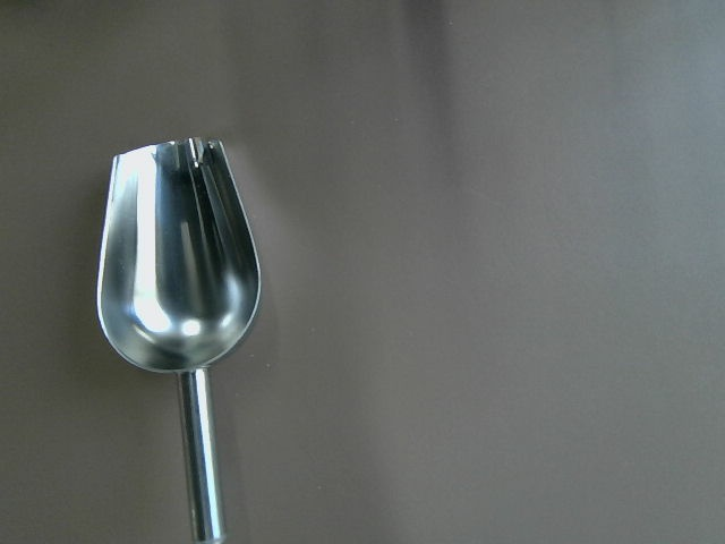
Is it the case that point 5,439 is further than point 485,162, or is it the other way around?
point 5,439

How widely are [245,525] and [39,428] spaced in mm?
153

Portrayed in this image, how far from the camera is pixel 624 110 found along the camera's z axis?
0.325 m

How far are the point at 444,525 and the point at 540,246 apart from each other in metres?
0.187

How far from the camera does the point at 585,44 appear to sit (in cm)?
32.6

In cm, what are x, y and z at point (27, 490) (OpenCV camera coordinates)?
(-22.7, 14.8, 35.1)

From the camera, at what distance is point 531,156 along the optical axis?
0.329 m

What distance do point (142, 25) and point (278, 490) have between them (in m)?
0.318

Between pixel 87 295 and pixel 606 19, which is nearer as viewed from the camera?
pixel 606 19

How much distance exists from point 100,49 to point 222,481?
0.973ft

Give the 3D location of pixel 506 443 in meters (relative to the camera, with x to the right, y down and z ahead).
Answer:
(0.090, 0.109, 0.330)

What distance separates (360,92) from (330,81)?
0.021m

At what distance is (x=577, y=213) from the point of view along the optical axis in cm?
32.7

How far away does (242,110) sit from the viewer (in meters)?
0.341

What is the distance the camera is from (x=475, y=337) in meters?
0.332

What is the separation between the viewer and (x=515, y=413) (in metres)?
0.330

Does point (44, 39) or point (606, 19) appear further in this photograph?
point (44, 39)

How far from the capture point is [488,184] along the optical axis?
1.084 feet

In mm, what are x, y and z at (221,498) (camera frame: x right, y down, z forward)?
(-92, 148, 340)

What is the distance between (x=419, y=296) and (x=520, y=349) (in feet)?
0.234

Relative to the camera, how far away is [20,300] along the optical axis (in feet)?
1.153
